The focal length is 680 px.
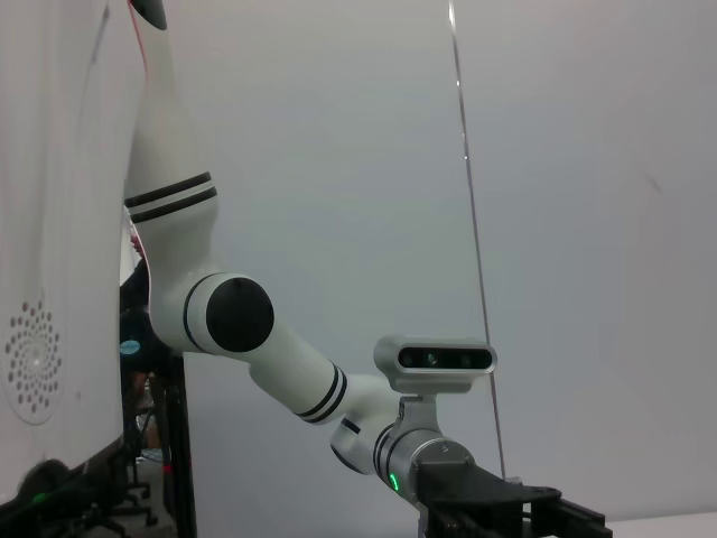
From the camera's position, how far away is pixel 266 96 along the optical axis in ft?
2.921

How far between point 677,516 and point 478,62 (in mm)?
632

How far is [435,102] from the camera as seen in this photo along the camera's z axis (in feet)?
2.890

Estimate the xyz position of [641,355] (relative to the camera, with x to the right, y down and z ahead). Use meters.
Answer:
(0.351, 0.109, 0.872)

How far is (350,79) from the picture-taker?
88.5 centimetres

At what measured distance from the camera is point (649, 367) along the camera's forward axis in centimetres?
87.1

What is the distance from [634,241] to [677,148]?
0.128 metres

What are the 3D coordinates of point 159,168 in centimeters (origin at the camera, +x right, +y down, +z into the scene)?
(-15.8, -7.8, 52.2)

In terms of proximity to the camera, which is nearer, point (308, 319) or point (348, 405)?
point (348, 405)

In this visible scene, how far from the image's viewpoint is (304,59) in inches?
34.95

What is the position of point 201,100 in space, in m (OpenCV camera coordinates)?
(-0.216, -0.223, 0.894)

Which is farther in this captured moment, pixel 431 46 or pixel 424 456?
pixel 431 46

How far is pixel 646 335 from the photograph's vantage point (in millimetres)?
871

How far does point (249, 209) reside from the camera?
2.925 feet

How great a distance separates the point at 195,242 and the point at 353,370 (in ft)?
1.264

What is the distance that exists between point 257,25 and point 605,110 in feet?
1.513

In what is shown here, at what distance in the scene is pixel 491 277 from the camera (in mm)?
880

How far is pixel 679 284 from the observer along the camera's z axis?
0.868m

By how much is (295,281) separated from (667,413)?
505 millimetres

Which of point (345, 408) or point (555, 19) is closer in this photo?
point (345, 408)

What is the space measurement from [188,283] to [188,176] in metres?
0.086
